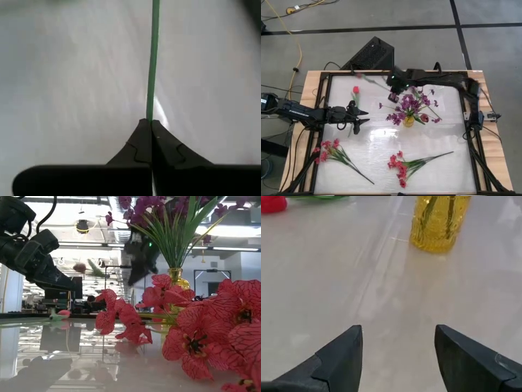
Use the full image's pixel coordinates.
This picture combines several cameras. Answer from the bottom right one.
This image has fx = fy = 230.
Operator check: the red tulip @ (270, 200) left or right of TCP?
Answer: Left!
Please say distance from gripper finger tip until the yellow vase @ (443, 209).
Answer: Close to 20.5 cm.
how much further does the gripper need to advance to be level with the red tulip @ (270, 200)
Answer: That'd be 26.6 cm.
